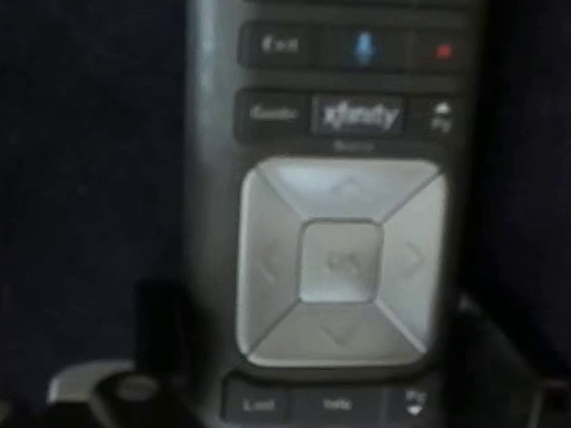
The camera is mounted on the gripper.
the depth at point [91, 135] (cm)?
around 16.8 cm

Distance from camera to the remote at [350, 142]: does it exceed 20 cm? Return a boolean.
false

Tell me the distance between the camera and point [484, 212]. (in cm)
around 16.8 cm

depth from camera for point [114, 299]
(in cm)
around 16.8 cm

